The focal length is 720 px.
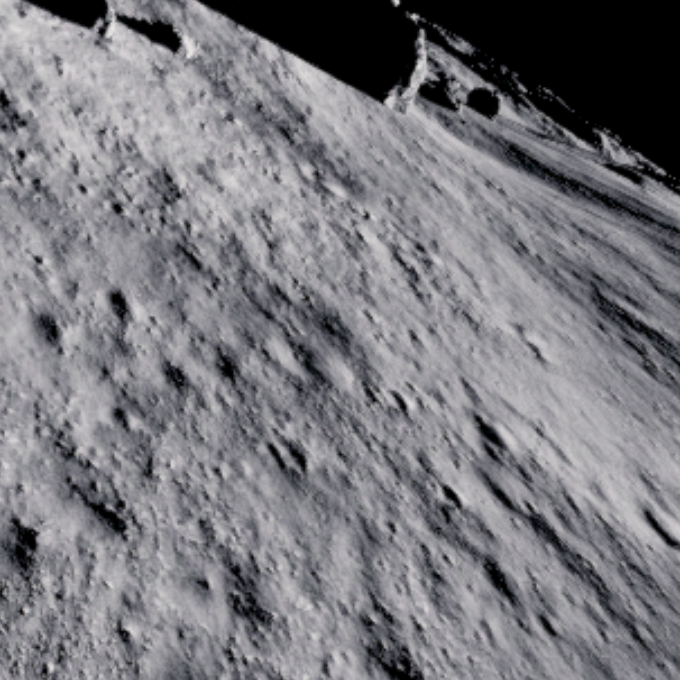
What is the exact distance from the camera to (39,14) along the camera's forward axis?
71.3ft

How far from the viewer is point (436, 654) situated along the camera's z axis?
10.3 m

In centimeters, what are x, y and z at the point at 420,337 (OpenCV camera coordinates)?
(223, -14, 1927)

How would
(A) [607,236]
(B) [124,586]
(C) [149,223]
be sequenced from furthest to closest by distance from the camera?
(A) [607,236] > (C) [149,223] > (B) [124,586]

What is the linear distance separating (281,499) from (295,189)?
1450cm

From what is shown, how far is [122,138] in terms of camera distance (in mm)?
18763

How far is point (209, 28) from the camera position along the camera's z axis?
33045mm

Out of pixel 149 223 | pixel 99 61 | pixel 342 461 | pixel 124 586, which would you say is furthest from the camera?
pixel 99 61

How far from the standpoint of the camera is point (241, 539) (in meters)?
10.2

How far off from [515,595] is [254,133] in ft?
62.8

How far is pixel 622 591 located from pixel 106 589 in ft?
31.7

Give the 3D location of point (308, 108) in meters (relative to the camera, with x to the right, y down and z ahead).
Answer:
(-1.41, -11.02, 33.35)

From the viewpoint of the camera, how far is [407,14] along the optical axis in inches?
1708

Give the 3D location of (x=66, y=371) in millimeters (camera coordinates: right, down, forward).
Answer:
(-3754, 339, 11008)

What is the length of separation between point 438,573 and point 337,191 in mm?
17278

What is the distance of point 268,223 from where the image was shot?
2000cm

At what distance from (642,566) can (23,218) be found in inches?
541

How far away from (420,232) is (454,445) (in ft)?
46.2

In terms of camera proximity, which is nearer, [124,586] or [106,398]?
[124,586]

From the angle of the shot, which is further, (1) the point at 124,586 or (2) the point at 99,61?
(2) the point at 99,61

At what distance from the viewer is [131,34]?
25.6m

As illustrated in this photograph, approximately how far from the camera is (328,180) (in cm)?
2678

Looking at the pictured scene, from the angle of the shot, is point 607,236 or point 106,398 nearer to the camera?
point 106,398
